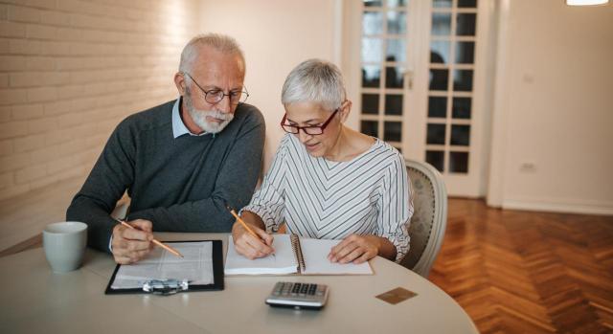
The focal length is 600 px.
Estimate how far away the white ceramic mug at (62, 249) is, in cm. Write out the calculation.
Opposite edges: (65, 221), (64, 272)
Physical span ≈ 13.0 cm
Span in the image = √((65 - 64)² + (272 - 221)²) = 51 px
Distance = focal length · physical span / span in the image = 600 · 13.0 / 51 = 152.9 cm
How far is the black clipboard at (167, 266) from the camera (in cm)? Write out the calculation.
Opposite edges: (113, 269), (223, 265)
Physical span ≈ 26.9 cm
Span in the image = √((223 - 113)² + (269 - 265)²) = 110 px
Distance = focal length · physical span / span in the image = 600 · 26.9 / 110 = 146.7 cm
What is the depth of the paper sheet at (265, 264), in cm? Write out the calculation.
Opposite edges: (224, 263), (297, 263)
Physical span ≈ 19.3 cm
Span in the image = 297 - 224 = 73 px
Distance = focal length · physical span / span in the image = 600 · 19.3 / 73 = 158.6 cm
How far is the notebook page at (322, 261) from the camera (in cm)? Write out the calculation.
Opposite edges: (303, 271), (373, 271)
Physical span ≈ 18.7 cm
Span in the image = 373 - 303 = 70 px
Distance = focal length · physical span / span in the image = 600 · 18.7 / 70 = 160.3 cm
